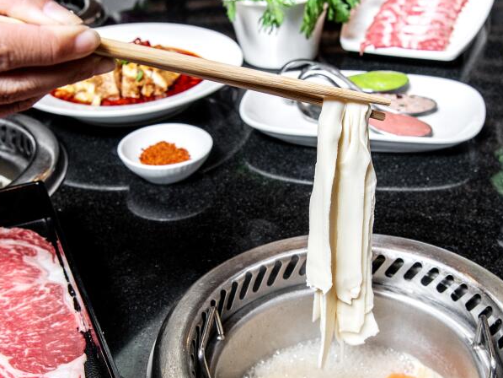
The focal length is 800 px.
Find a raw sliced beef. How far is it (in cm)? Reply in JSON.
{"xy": [420, 13], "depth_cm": 95.8}
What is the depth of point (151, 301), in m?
0.600
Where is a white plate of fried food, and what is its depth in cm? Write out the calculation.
Pixel: (143, 80)
Opposite edges: (36, 109), (234, 42)
Span in the image = sqrt((234 - 36)**2 + (109 - 42)**2) = 209 px
Actual span ~ 20.9 cm
Distance from the camera = focal length * actual span / span in the image = 800 * 20.9 / 209 = 80.0 cm
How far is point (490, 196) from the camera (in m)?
0.702
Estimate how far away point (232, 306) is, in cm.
60.3
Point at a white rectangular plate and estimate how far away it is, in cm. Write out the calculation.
Pixel: (443, 121)
Opposite edges: (243, 119), (485, 115)
Span in the image = sqrt((485 - 243)**2 + (119 - 115)**2) = 242 px
Actual span ~ 24.2 cm
Distance from the camera = focal length * actual span / span in the image = 800 * 24.2 / 242 = 80.0 cm
